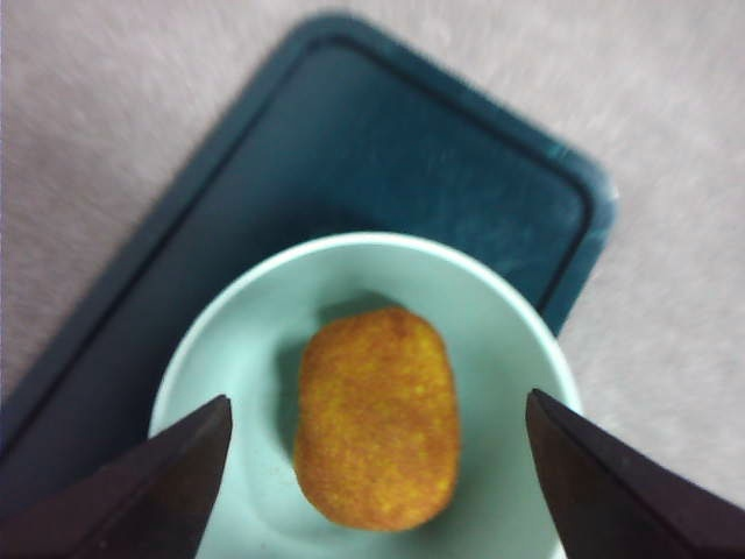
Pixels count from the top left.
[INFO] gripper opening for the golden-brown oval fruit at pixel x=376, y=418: 2.0 inches
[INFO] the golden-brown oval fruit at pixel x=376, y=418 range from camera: 6.3 inches
